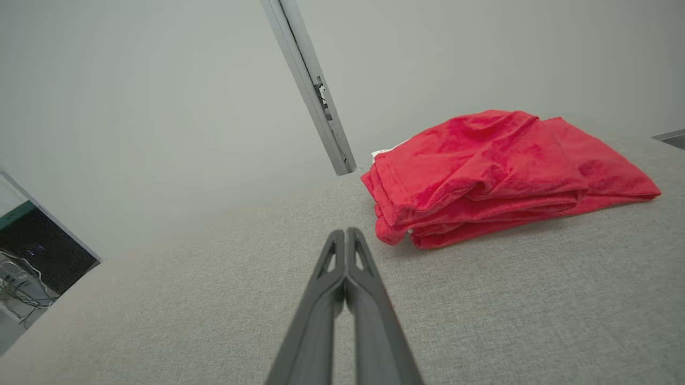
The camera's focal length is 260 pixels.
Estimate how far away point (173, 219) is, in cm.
90.2
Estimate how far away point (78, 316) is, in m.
0.405
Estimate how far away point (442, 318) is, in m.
0.196
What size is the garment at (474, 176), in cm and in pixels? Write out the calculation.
True span ~ 23.7 cm
Opposite edges: (373, 199), (607, 146)
Apparent span = sqrt((607 - 373)**2 + (199 - 146)**2) = 240 px
